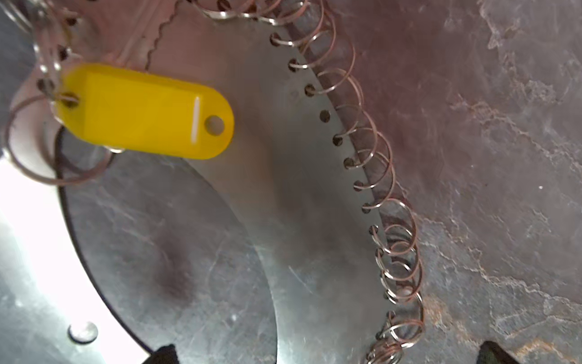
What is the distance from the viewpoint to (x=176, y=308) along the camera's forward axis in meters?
0.117

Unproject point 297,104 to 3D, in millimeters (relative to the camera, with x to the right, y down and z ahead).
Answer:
(3, -27, 115)

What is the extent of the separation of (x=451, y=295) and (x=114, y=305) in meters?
0.146

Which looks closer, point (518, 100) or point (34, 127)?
point (34, 127)

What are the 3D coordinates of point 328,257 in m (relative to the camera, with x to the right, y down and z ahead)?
(0.016, 0.030, 0.127)

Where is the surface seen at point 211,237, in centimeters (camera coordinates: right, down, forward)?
(-2.8, 1.9, 11.7)

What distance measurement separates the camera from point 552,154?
0.480 ft

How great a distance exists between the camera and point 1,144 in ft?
0.331

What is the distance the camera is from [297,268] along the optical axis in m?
0.125

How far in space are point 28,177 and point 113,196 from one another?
0.074 ft

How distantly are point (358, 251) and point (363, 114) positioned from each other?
0.055 m

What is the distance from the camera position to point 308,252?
125mm

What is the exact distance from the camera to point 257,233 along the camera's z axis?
120mm

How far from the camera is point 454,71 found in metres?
0.128

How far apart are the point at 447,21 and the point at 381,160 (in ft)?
0.205

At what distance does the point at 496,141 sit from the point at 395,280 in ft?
0.264

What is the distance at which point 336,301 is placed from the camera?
0.131 metres

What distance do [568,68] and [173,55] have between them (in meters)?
0.186

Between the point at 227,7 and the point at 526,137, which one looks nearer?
the point at 227,7

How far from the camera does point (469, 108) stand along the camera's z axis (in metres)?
0.132
